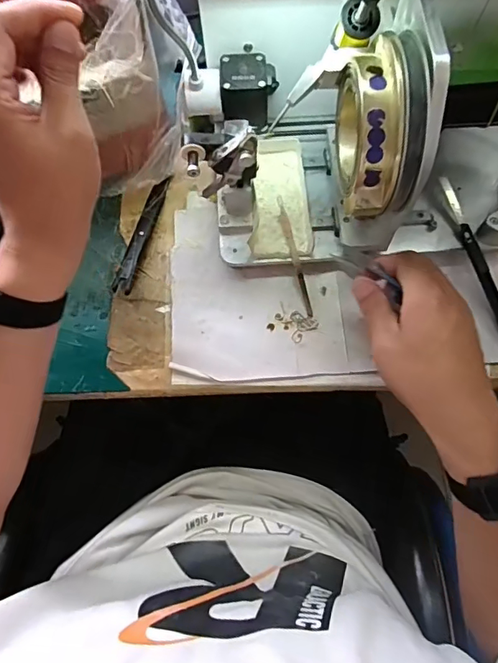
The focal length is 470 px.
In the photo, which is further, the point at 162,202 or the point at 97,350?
the point at 162,202

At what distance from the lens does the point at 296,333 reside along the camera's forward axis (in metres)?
0.453

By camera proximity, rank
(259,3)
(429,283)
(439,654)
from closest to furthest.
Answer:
(439,654)
(429,283)
(259,3)

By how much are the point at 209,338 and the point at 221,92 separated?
0.224 metres

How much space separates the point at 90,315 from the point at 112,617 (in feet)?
0.867

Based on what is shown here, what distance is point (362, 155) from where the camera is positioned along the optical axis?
12.61 inches

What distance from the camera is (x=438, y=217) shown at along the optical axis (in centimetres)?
46.4

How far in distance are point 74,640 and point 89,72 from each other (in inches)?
16.81

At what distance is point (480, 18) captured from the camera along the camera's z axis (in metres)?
0.373

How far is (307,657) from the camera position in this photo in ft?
0.874

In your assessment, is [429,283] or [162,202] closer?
[429,283]

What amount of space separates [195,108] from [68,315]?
0.749ft

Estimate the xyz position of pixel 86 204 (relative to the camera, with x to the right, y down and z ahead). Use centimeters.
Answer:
(-10.7, -8.3, 31.5)

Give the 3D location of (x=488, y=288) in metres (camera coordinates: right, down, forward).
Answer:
(0.228, -0.040, 0.444)

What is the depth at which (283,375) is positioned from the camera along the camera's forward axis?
43.9cm

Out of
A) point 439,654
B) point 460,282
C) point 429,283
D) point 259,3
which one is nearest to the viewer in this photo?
point 439,654

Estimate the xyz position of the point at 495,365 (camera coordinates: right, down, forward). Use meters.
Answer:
(0.234, 0.032, 0.443)

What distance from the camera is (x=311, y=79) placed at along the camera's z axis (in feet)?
1.132

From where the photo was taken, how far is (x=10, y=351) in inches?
13.12

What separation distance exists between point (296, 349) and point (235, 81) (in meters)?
0.246

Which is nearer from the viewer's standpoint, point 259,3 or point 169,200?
point 259,3

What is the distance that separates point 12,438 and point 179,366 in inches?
5.80

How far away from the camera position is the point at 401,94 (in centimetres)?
29.9
